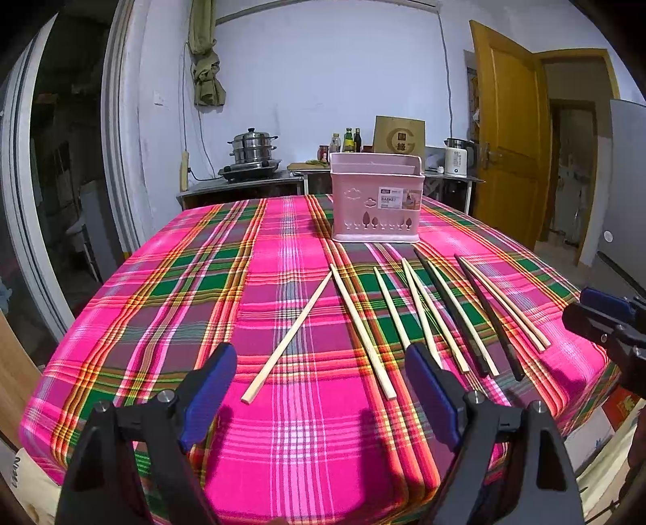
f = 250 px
Checking: how far is the point at <353, 337> from my camera right now? Tell me briefly.
About 8.2 inches from the camera.

Taking depth into account, what's the distance between the point at <202, 463> and the point at <355, 72>? Tell me briefly.
That's roughly 76.8 inches.

When you look at this photo, can you tell me which of the two, the point at <304, 221> or the point at <480, 285>, is positioned farther away from the camera that took it? Tell me briefly.
The point at <304, 221>, by depth.

How much extra depth does the point at <511, 232> have over the point at <355, 72>? Tell me briefly.
About 7.7 inches further away.

Estimate depth: the point at <411, 202>. Tell me briefly.
Depth: 13.9 inches.

Tell me the distance from the viewpoint to the point at <202, 463>. Tell me briefly.
Roughly 4.2 inches from the viewpoint.

